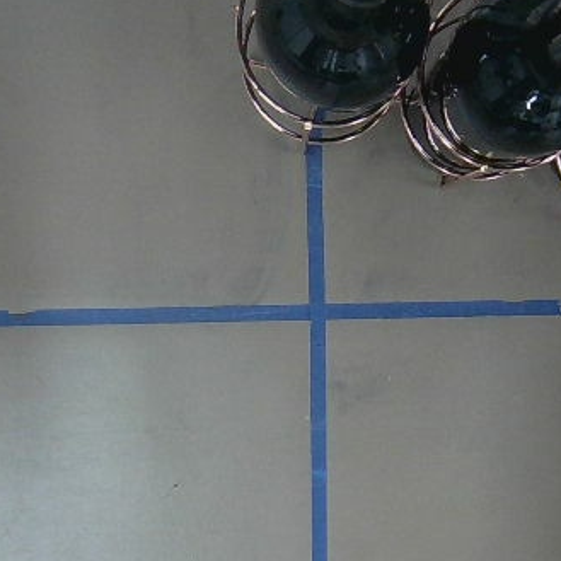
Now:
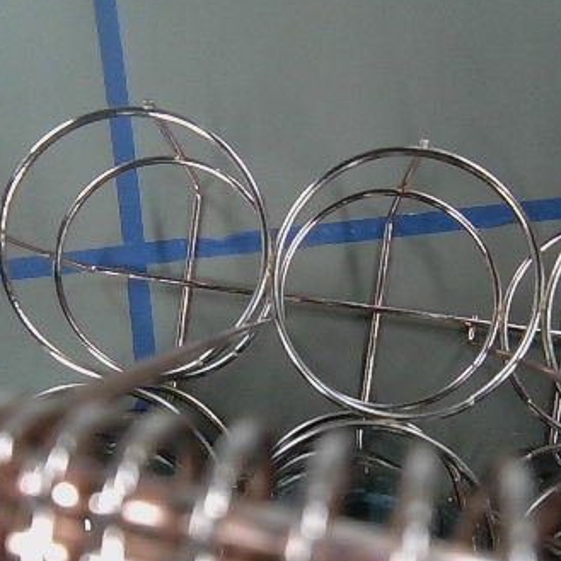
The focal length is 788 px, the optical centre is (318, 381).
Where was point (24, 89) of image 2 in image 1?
out of view
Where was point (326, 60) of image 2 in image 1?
out of view
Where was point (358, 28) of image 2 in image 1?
out of view
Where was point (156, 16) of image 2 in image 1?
out of view
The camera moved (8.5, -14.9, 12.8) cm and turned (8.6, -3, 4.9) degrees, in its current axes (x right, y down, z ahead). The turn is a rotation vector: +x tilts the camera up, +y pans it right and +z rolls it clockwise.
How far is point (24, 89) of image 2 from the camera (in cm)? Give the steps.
Same point in image 1: out of view, so can't triangulate
Depth by eye ≈ 36.0 cm
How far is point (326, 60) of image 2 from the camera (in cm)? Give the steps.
Same point in image 1: out of view, so can't triangulate
Depth by eye ≈ 36.0 cm
